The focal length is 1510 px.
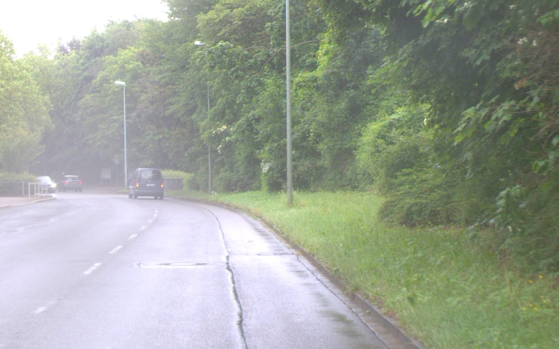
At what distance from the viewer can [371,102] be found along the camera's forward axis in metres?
58.7

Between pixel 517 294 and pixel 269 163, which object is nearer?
pixel 517 294

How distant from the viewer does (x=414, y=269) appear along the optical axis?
1730 cm

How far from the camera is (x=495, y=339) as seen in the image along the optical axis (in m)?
11.3

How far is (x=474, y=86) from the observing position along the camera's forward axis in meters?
21.0

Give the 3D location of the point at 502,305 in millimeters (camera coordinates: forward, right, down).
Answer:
(13155, 1940, 1132)

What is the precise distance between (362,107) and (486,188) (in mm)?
34981

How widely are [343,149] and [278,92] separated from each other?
860 centimetres

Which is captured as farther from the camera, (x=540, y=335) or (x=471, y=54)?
(x=471, y=54)

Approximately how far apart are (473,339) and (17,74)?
6760 cm

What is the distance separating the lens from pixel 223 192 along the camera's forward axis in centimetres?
7862

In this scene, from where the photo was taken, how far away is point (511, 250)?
19.7 metres

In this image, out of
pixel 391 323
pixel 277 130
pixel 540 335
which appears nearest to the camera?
pixel 540 335

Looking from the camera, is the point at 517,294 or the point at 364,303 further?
the point at 364,303

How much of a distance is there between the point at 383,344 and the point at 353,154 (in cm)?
4660

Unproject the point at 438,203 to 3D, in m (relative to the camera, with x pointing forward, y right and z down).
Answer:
(27.89, 2.93, 0.53)

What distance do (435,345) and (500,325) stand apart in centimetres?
54

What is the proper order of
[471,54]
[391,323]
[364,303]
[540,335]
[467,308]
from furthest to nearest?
[471,54], [364,303], [391,323], [467,308], [540,335]

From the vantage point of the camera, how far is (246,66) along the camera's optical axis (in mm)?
72479

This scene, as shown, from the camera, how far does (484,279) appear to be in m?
15.2

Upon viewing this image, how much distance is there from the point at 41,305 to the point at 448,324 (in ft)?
18.1

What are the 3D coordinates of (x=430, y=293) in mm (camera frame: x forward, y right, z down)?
(14675, 1471, 1153)

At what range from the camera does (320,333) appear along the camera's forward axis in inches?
543
